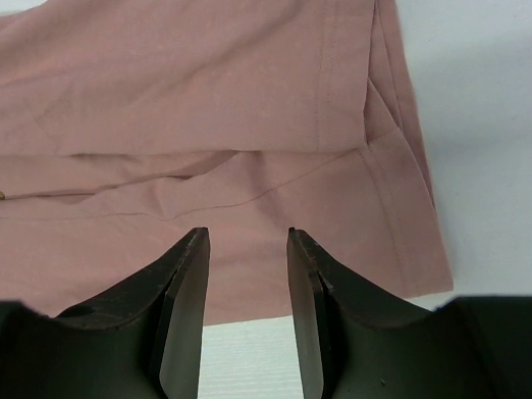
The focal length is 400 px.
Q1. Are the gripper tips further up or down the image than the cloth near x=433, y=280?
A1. In the image, the gripper tips appear further up.

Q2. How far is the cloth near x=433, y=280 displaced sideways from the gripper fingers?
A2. It comes to 11.0 centimeters right.

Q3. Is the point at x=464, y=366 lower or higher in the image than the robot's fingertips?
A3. In the image, the point at x=464, y=366 appears lower than the robot's fingertips.

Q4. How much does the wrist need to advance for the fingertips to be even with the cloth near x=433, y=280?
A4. 2.9 centimeters from the fingertips.

